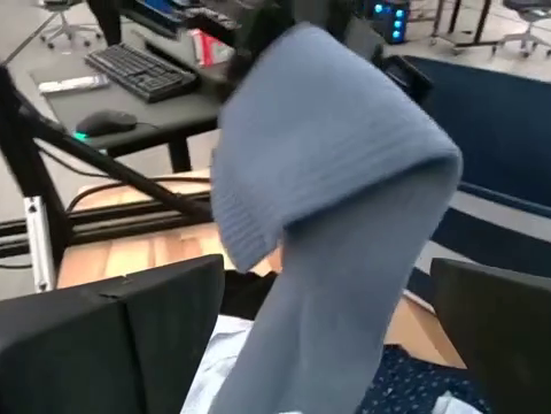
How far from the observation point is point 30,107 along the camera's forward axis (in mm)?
522

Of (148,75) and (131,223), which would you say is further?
(148,75)

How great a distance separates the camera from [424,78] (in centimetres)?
24.6

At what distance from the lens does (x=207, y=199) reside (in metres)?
0.726

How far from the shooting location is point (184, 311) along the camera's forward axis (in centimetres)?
8.5

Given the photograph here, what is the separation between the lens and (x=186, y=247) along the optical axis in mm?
642

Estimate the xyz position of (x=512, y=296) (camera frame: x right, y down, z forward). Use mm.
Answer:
(48, 18, 73)

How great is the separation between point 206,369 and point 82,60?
47.59 inches

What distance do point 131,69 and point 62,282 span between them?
727 millimetres

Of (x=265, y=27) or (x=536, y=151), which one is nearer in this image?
(x=265, y=27)

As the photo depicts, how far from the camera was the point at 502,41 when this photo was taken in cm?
445.0

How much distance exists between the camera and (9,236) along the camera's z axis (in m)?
0.661

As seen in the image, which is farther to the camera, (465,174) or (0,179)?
(0,179)

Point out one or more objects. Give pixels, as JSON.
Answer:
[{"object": "grey cloth", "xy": [315, 197]}]

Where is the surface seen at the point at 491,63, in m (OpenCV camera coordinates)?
(2.396, -1.583, 3.980)

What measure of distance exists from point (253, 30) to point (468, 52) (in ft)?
16.515

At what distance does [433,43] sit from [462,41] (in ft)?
1.083

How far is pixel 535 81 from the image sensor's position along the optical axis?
509mm
